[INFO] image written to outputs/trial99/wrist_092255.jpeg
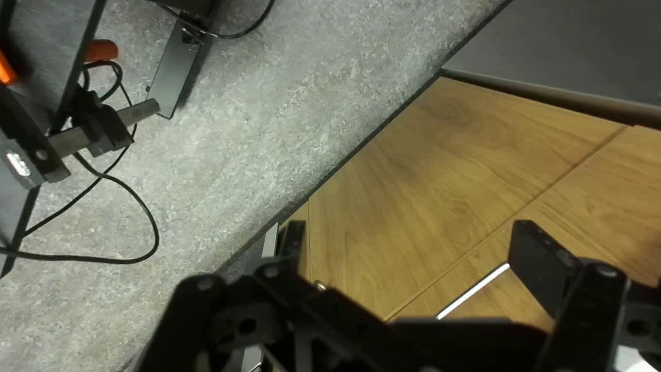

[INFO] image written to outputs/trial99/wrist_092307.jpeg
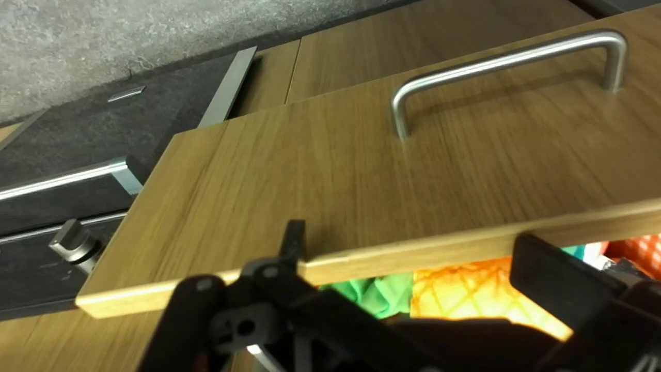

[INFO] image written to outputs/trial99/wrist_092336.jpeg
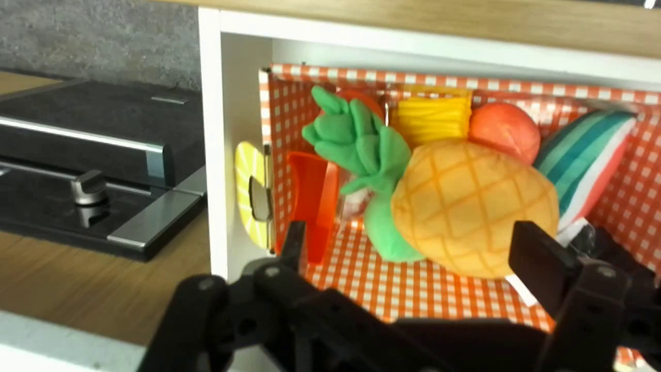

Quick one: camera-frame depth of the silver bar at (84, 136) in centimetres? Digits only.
53.3
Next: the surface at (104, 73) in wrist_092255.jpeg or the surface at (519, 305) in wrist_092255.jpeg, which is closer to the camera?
surface at (519, 305) in wrist_092255.jpeg
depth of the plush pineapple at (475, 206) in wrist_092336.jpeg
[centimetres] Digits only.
21.6
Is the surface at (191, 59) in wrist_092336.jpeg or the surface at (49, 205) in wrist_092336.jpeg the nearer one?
surface at (49, 205) in wrist_092336.jpeg
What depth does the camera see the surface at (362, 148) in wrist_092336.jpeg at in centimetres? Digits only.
24.0
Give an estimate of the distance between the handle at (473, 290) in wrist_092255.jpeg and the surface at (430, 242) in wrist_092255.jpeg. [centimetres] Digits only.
12.5
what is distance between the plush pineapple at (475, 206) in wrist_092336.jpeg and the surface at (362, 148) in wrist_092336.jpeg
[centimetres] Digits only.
7.6
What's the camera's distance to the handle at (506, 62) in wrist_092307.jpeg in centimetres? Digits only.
17.8
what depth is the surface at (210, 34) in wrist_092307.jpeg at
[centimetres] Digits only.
90.4
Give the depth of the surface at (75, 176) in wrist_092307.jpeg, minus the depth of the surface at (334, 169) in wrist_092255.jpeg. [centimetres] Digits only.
-62.7
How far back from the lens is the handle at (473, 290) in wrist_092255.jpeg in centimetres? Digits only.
36.9
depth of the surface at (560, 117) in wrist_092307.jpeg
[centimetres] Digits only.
18.1
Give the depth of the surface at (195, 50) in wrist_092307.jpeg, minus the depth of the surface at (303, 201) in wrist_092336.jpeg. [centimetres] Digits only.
64.1
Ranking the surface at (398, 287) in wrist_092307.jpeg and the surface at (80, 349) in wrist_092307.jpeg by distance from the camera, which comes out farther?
surface at (80, 349) in wrist_092307.jpeg
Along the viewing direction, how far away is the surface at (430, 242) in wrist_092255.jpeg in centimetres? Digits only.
49.0
